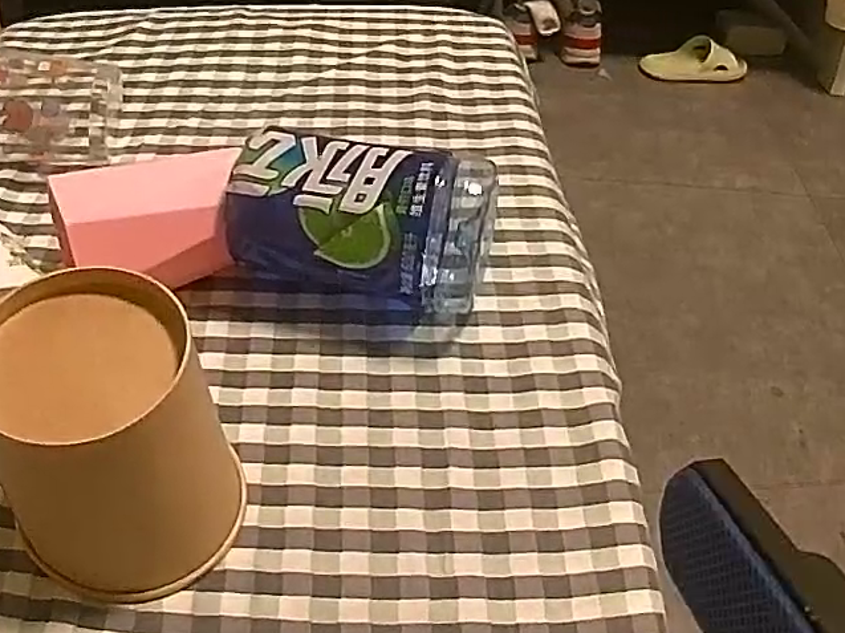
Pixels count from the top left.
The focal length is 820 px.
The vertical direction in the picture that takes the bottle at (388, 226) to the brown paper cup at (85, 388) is down.
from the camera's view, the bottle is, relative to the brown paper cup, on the right.
